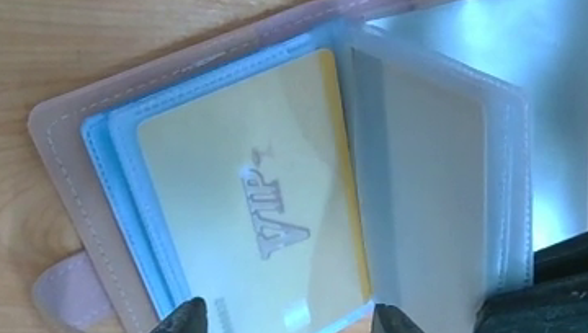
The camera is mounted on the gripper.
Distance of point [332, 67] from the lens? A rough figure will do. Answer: 18 centimetres
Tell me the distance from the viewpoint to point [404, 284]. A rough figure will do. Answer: 20 centimetres
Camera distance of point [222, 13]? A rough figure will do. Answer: 18 centimetres
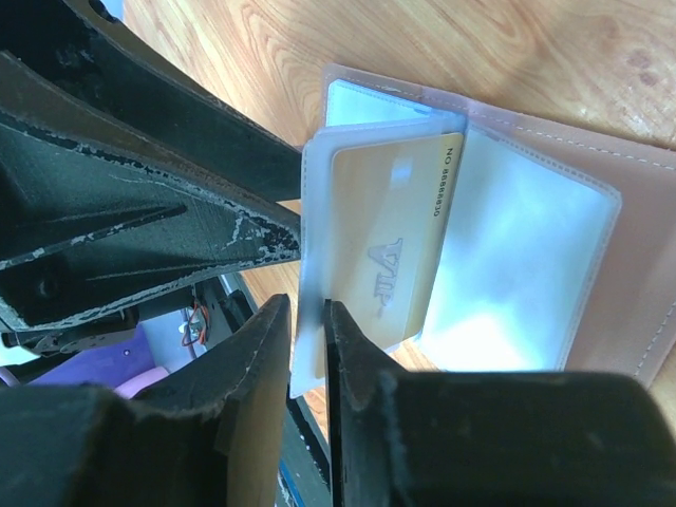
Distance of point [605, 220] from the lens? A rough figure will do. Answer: 12 centimetres
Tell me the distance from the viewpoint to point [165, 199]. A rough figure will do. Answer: 11 centimetres
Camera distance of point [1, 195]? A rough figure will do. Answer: 11 centimetres
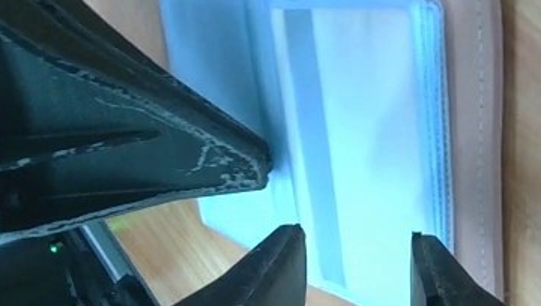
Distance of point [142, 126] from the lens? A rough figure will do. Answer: 20 centimetres
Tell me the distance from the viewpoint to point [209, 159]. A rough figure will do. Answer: 20 centimetres
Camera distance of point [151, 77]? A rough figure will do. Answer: 20 centimetres
